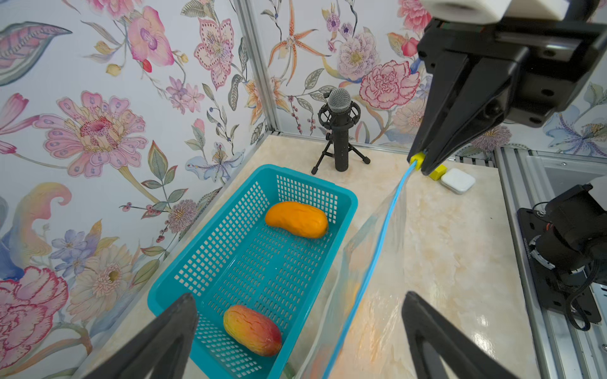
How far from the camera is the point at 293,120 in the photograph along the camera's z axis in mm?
831

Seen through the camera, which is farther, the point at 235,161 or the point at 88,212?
the point at 235,161

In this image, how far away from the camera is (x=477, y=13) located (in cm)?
10.8

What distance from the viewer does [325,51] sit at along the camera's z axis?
61.7cm

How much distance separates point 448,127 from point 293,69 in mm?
636

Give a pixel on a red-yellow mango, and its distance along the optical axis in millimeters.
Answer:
(252, 330), 344 millimeters

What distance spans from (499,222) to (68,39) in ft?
2.781

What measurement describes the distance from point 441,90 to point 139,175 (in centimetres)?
53.6

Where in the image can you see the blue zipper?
[368,273]

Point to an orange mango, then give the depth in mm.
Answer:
(296, 219), 463 mm

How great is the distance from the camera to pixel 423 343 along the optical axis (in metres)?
0.083

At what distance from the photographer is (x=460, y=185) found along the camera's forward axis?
51.6 centimetres

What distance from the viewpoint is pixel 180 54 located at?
0.488m

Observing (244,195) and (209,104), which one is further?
(209,104)

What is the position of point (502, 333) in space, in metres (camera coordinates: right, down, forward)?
(0.325, 0.225, 0.342)

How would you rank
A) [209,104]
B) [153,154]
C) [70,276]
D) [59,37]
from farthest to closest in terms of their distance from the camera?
[209,104] > [153,154] > [70,276] > [59,37]

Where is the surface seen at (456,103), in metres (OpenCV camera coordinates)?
(0.110, -0.054, 0.150)

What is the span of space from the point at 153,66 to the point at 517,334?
2.625 ft

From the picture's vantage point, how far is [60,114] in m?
0.332

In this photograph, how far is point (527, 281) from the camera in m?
0.382
